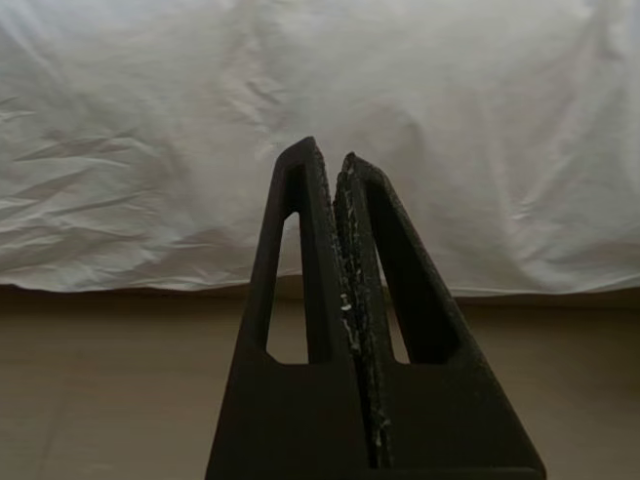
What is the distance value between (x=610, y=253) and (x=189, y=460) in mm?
565

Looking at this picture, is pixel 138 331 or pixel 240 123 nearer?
pixel 240 123

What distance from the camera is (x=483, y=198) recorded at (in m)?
0.623

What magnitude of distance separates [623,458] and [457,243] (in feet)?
1.368

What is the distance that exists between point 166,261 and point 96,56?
24.3 centimetres

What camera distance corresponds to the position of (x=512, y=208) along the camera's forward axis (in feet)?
2.078

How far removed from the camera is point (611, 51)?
0.561 metres

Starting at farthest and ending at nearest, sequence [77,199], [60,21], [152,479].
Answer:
[152,479], [77,199], [60,21]

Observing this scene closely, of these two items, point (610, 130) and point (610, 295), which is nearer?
point (610, 130)

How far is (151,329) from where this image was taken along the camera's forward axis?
3.146 feet

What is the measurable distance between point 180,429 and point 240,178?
406 mm

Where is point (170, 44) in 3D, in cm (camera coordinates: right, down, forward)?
(-13.6, -17.8, 56.2)

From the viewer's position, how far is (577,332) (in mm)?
966

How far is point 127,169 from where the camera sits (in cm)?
62.8

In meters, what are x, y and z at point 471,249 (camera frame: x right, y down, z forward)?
(0.155, 0.009, 0.664)

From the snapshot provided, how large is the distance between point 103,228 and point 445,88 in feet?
1.273

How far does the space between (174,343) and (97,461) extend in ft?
0.629

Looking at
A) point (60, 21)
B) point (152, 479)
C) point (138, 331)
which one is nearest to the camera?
point (60, 21)

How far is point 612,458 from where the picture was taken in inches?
33.47

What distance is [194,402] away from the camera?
0.885 metres

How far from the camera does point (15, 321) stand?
3.160 ft

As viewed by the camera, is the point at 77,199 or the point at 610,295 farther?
the point at 610,295

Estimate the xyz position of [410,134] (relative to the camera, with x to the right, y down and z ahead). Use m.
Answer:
(0.082, -0.098, 0.584)
